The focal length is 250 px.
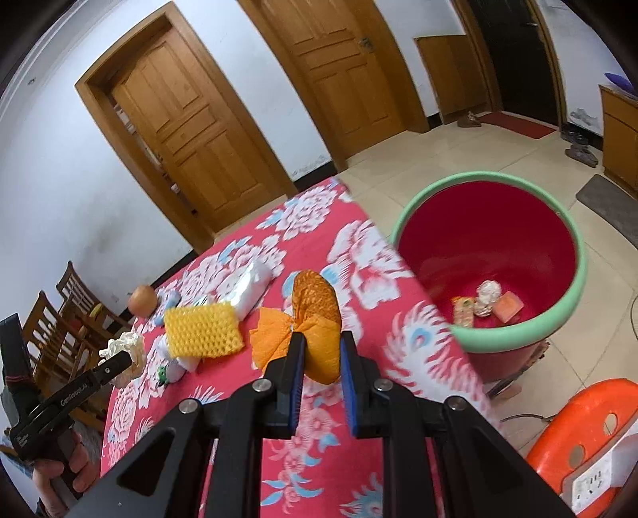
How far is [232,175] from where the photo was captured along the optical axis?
6.070 feet

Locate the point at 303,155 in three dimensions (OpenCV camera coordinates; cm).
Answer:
(-12.6, -92.4, 168.9)

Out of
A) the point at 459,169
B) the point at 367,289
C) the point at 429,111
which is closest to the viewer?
the point at 367,289

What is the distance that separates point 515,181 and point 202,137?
2.069 m

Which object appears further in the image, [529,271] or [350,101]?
[350,101]

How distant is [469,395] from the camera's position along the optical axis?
0.123 metres

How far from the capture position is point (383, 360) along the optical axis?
171 mm

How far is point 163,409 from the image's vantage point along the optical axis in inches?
9.07

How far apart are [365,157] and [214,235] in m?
1.545

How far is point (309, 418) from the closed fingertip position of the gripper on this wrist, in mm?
79

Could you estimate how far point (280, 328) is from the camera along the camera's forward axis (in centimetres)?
13.6

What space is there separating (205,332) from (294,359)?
175 millimetres

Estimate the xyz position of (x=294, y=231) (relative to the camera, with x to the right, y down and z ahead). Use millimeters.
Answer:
(-38, -67, 357)

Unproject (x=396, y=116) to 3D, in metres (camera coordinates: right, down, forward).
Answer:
(0.715, -1.505, 1.858)

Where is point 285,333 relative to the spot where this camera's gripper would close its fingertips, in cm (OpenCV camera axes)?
(-2.0, -0.5, 0.3)

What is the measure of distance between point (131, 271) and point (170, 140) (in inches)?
47.76

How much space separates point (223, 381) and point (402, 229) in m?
0.278

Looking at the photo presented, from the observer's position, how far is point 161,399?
0.245 meters

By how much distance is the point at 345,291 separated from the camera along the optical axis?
0.765 ft

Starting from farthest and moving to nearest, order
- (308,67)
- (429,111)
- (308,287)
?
(429,111) > (308,67) > (308,287)

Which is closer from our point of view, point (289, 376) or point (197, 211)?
point (289, 376)

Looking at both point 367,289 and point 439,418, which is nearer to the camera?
point 439,418

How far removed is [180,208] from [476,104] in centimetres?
297.6

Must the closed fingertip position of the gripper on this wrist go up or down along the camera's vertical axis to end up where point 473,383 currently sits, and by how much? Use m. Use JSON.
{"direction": "down", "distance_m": 0.034}

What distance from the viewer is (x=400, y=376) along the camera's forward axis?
156 mm

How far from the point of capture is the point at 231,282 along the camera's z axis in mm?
343

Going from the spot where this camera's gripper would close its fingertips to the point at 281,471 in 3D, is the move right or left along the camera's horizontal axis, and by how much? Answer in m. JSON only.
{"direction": "left", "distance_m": 0.030}
